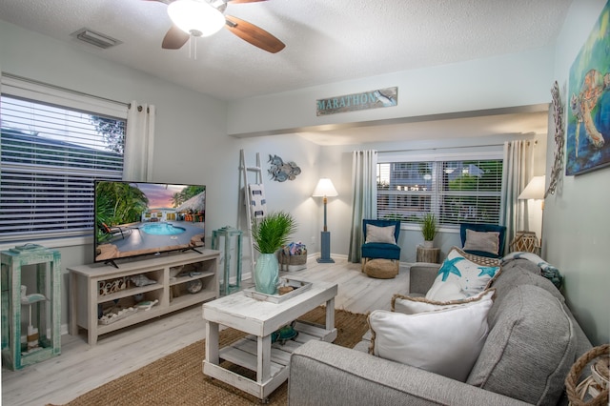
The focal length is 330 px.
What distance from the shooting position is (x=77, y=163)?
290 centimetres

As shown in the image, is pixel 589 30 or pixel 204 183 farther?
pixel 204 183

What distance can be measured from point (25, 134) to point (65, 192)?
516mm

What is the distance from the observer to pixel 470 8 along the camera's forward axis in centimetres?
210

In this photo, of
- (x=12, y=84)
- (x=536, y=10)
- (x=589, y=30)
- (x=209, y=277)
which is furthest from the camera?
(x=209, y=277)

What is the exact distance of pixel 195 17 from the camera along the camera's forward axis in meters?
1.71

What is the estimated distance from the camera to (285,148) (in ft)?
18.2

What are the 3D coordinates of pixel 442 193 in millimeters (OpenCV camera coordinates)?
(2355, -155, 5695)

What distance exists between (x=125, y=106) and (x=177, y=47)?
4.30 feet

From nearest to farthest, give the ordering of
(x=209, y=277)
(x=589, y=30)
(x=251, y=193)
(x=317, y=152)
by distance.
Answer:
(x=589, y=30), (x=209, y=277), (x=251, y=193), (x=317, y=152)

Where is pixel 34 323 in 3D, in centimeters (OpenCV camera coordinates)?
(-215, 96, 265)

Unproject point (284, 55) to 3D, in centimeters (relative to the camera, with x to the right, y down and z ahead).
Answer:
(-18, -126, 285)

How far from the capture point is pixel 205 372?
2154mm

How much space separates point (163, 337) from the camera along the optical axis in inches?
110

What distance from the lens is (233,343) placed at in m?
2.46

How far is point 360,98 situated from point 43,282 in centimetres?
320

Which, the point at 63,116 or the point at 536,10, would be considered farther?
the point at 63,116

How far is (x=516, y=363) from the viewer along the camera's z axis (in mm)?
1017

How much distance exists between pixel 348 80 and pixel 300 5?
1.40 meters

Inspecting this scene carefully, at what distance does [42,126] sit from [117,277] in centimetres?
137

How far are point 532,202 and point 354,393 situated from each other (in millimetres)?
5035

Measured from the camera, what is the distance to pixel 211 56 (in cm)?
289

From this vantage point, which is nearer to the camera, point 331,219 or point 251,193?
point 251,193
